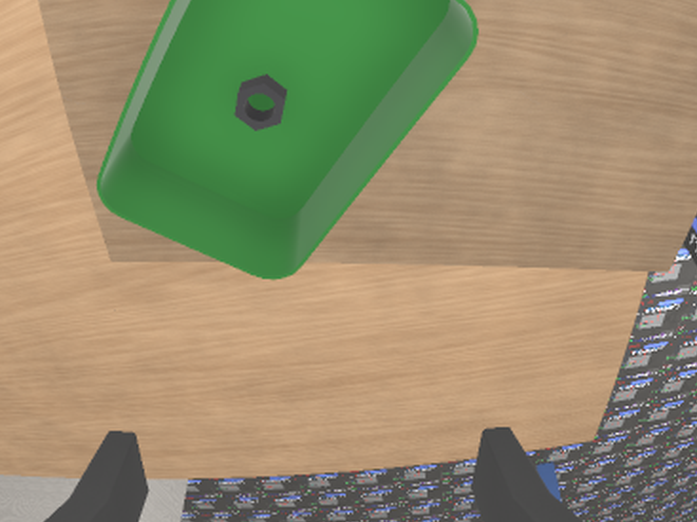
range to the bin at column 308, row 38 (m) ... 0.273
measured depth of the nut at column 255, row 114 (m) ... 0.295
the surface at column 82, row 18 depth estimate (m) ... 0.258
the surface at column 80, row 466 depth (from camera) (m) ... 0.606
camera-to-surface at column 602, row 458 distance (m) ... 2.123
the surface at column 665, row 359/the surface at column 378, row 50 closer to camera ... surface at column 378, row 50
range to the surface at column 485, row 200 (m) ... 0.347
